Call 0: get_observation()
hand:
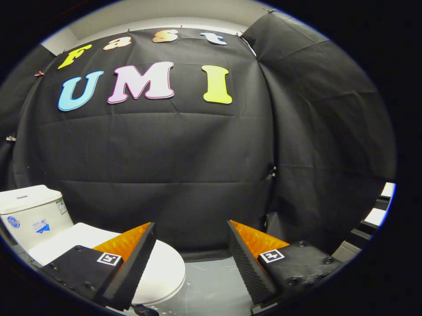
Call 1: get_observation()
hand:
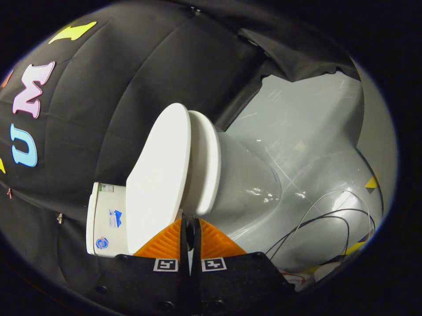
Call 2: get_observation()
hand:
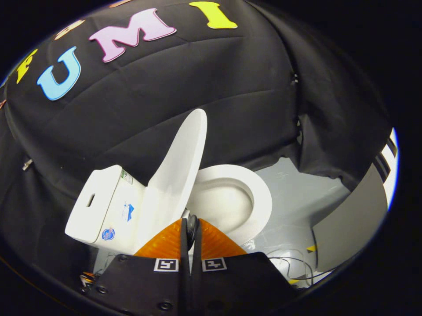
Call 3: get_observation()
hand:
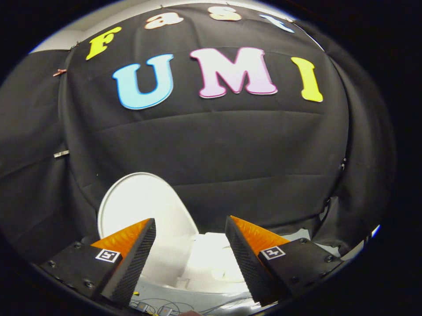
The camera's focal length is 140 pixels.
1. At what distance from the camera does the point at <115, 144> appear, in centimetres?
roughly 67.0 centimeters
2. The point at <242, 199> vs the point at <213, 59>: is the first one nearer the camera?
no
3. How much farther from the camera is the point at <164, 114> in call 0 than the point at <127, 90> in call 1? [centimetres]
14.8 centimeters
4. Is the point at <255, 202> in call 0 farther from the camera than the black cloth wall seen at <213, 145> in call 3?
yes
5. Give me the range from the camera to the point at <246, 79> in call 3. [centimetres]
roughly 56.4 centimeters
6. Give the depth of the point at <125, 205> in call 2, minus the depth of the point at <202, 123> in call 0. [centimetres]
-28.6 centimeters
